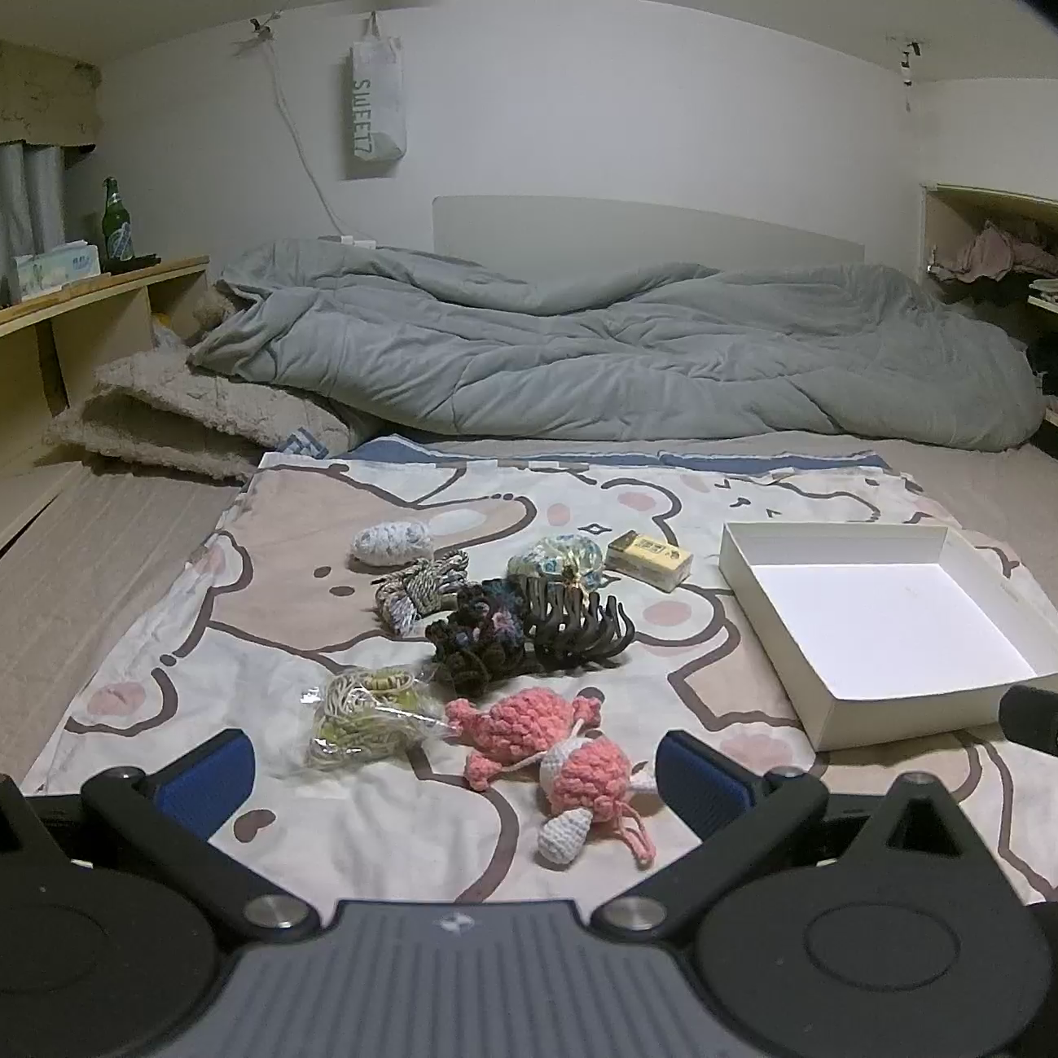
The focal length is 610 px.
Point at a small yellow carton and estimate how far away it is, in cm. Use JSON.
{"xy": [647, 559], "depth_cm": 55.0}
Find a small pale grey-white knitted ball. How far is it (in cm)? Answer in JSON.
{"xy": [391, 542], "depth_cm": 59.5}
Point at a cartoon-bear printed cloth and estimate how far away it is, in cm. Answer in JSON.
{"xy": [375, 846], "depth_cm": 32.5}
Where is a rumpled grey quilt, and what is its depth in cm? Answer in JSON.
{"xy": [619, 357], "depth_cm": 96.5}
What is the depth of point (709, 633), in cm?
48.6
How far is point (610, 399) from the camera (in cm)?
91.5
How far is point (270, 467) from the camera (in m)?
0.740
